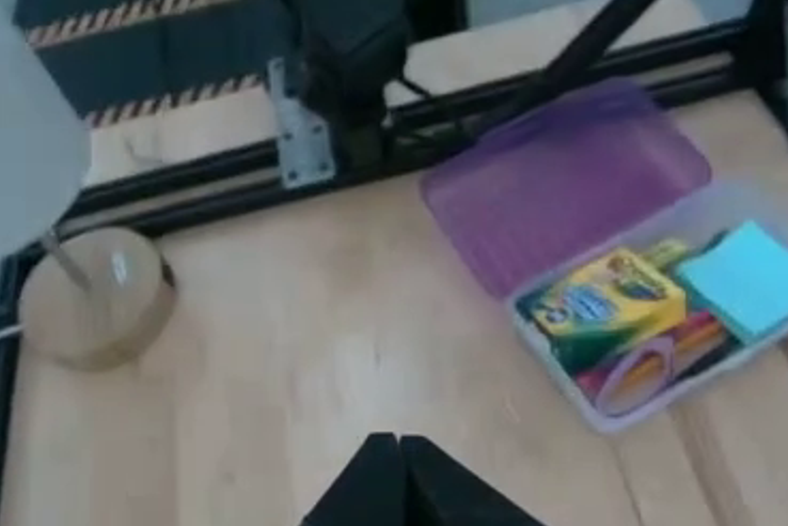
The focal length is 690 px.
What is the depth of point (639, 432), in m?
0.496
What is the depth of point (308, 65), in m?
0.566
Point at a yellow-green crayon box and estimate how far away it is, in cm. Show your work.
Location: (616, 302)
Opposite edges: (548, 336), (664, 278)
Size in pixels = sqrt((664 - 548)**2 + (336 - 278)**2) = 130 px
True size ~ 9.8 cm
Distance from the camera = focal length * true size / size in pixels = 690 * 9.8 / 130 = 52.0 cm
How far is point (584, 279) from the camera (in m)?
0.536
